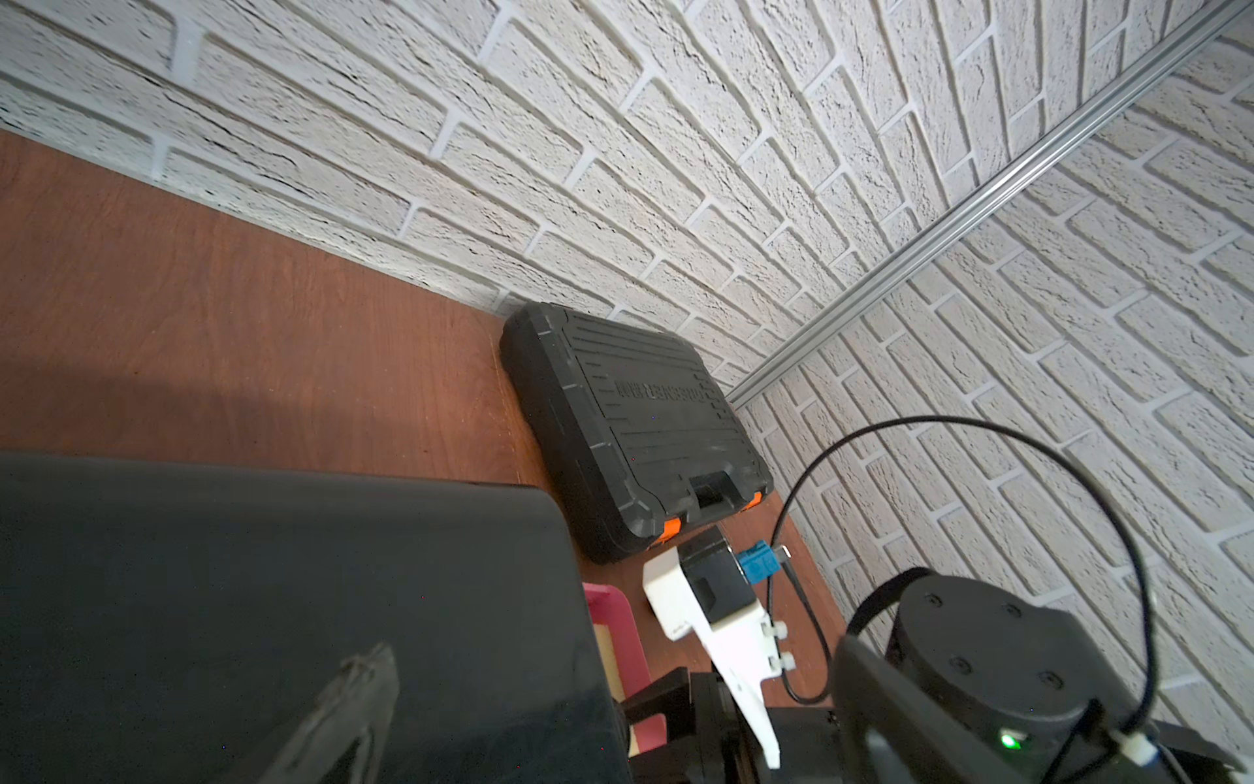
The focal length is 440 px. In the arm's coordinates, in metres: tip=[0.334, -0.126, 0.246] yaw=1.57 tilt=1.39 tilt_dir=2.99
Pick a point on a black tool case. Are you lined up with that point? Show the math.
Black tool case: at (655, 461)
Where the gripper would land if it went straight down: (478, 727)
Gap right in the image ≈ 0.185 m
Gap up in the image ≈ 0.274 m
Image right, in the arm's axes = (cos(yaw), sin(yaw)) = (cos(1.57), sin(1.57)) = (0.001, 1.000)
Image up, in the arm's axes = (-sin(yaw), cos(yaw)) = (-1.000, 0.001)
Move = gap right × image right + gap up × image up = 0.185 × (0.001, 1.000) + 0.274 × (-1.000, 0.001) = (-0.274, 0.185) m
Target = tip + move = (0.334, -0.126) + (-0.274, 0.185) = (0.060, 0.059) m
Length of the move = √((-0.274)² + 0.185²) = 0.331 m
Lined up (within 0.02 m)? 0.331 ≥ 0.02, so no
